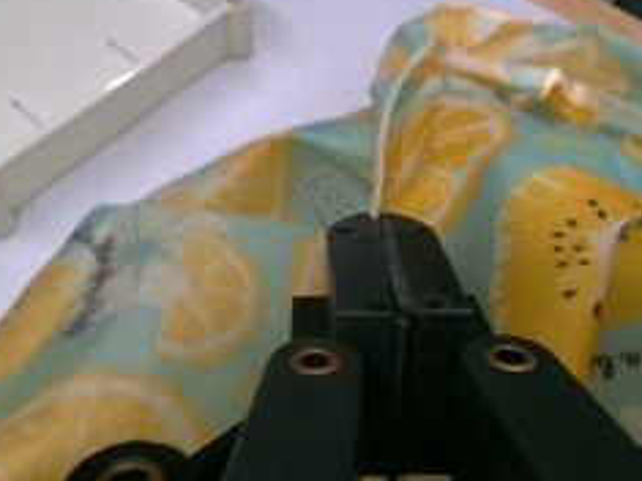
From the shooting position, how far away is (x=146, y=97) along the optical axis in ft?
0.992

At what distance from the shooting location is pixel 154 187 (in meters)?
0.296

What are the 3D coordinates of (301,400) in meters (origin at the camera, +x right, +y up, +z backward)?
(-0.002, -0.017, -0.064)

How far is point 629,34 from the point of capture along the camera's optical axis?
40.0 centimetres

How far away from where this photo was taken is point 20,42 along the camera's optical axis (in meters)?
0.334

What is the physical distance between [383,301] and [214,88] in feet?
0.897

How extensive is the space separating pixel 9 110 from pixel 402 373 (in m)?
0.300

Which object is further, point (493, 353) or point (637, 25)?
point (637, 25)

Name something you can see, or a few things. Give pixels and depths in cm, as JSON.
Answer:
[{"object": "tray", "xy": [143, 69], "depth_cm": 28.3}]

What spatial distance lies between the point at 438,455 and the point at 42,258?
0.240 meters

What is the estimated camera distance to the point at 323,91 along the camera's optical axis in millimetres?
336

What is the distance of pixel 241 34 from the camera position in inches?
12.83

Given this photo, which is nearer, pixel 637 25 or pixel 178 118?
pixel 178 118

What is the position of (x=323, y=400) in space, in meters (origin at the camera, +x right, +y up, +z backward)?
(0.000, -0.017, -0.064)

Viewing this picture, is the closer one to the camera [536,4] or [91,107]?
[91,107]

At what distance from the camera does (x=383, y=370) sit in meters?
0.080

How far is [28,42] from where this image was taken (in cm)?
33.4

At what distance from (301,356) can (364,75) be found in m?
0.296
